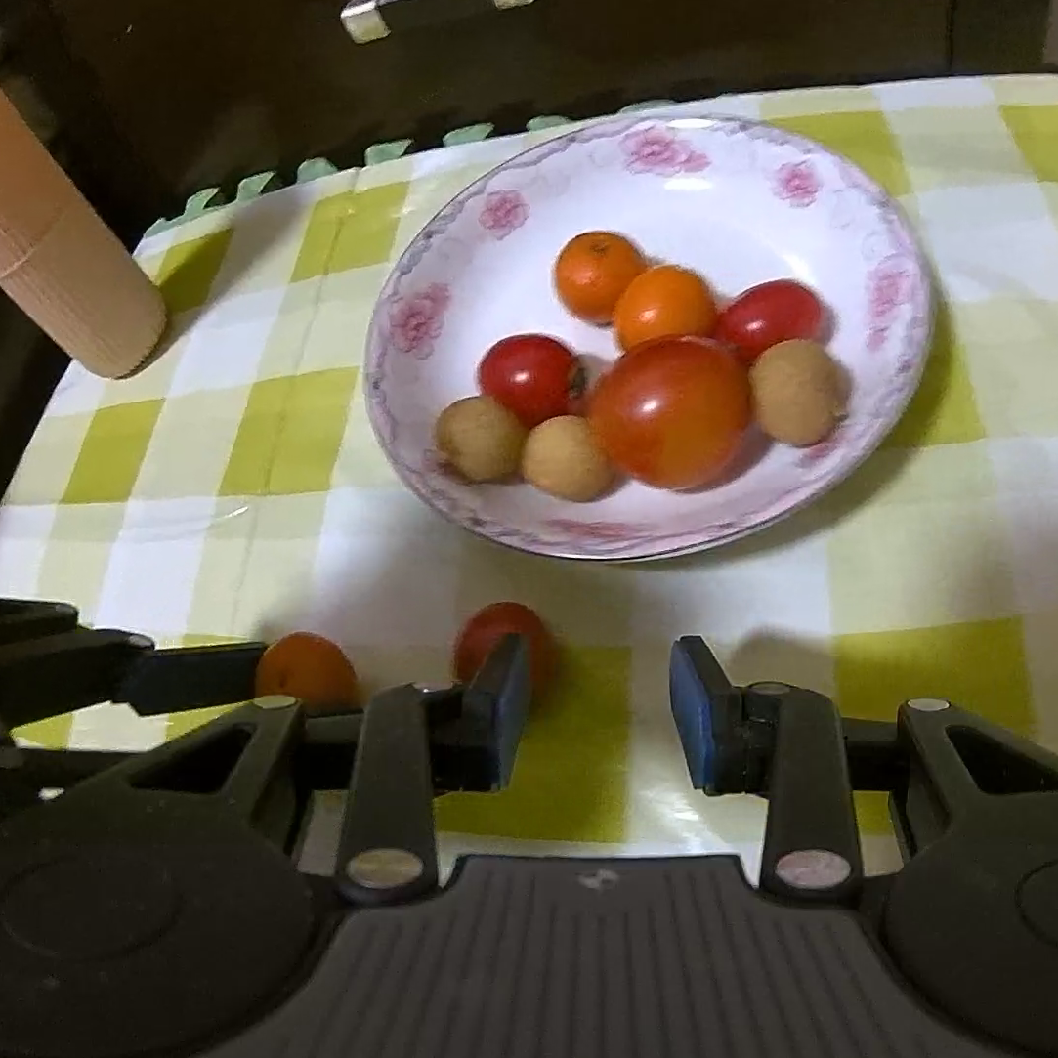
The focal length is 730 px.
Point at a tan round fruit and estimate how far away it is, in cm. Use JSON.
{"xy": [799, 385], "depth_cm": 18.7}
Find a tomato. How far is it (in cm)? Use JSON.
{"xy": [669, 411], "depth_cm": 18.5}
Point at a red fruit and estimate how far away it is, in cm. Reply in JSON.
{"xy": [533, 376], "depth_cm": 21.3}
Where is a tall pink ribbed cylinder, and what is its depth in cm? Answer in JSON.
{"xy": [89, 306], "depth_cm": 26.8}
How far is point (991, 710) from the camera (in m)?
0.166
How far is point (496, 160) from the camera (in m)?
0.314
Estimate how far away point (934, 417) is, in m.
0.208
